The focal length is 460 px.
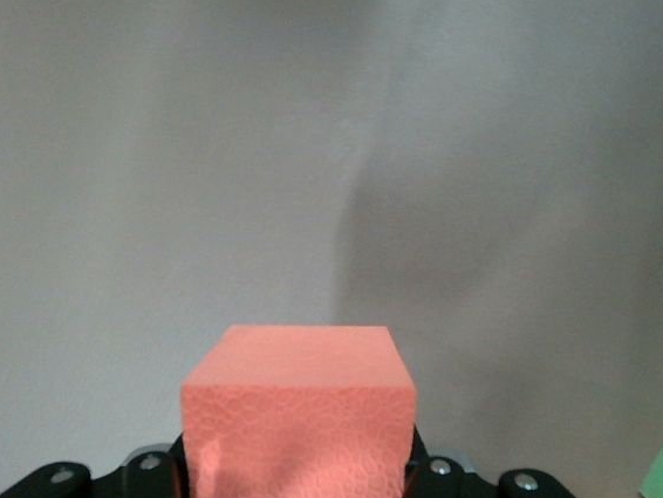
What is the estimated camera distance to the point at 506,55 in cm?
23.3

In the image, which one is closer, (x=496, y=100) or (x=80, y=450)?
(x=496, y=100)

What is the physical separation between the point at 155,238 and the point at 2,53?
0.137 metres

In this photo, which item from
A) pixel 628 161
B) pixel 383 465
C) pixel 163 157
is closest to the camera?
pixel 383 465

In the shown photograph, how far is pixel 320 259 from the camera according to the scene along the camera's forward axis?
9.88 inches

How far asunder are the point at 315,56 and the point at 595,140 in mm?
150

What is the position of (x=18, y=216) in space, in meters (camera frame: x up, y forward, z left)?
(0.019, 0.270, 0.187)

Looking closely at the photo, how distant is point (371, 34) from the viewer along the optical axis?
23.9 cm

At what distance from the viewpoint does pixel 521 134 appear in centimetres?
23.4

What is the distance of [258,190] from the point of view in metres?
0.252

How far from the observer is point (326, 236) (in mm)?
250

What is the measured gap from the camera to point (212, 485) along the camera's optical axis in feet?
0.372

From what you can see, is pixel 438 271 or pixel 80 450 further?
pixel 80 450

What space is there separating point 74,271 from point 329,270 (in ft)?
0.501

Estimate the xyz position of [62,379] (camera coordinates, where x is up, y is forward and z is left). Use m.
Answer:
(-0.080, 0.274, 0.165)

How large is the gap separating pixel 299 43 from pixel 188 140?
80 mm

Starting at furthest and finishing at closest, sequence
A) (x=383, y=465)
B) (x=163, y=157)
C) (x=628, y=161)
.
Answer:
(x=163, y=157) > (x=628, y=161) > (x=383, y=465)

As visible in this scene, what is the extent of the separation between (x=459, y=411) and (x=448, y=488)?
0.154 metres

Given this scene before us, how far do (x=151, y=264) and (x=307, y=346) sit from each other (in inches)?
6.06

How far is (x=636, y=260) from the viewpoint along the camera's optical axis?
0.232 m

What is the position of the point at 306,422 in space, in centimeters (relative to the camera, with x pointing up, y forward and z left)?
(-4.3, 11.2, 0.6)

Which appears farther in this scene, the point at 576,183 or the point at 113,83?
the point at 113,83

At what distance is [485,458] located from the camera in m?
0.247
